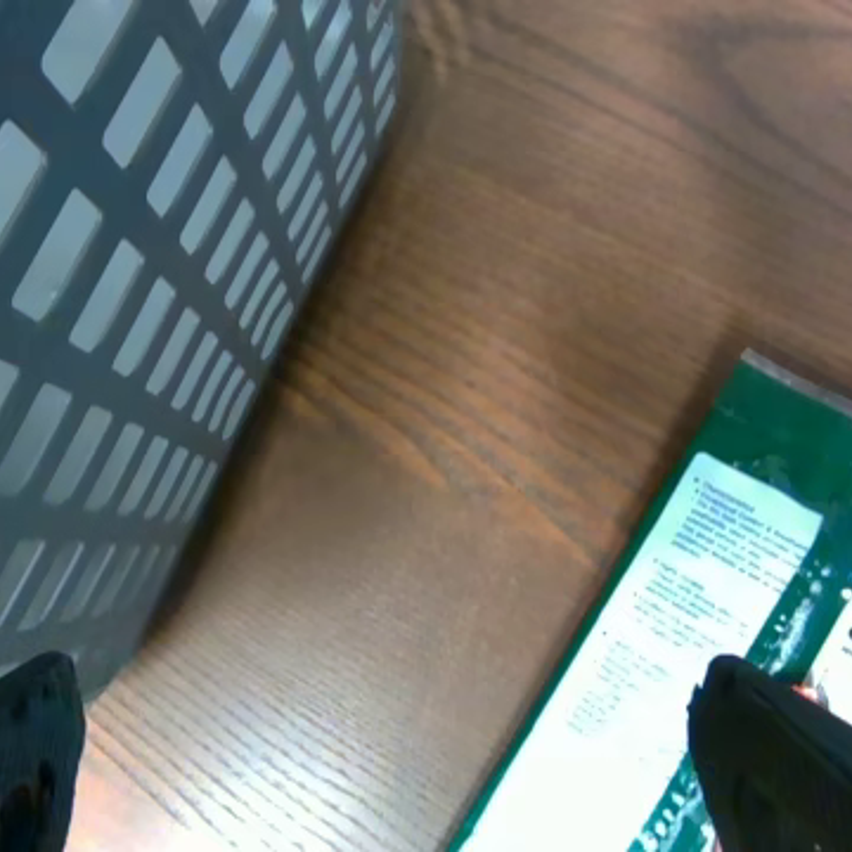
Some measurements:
With respect to the gripper tips, the lateral displacement of the package is 169 mm right.
The fingertips would come level with the package after a forward move of 160 mm.
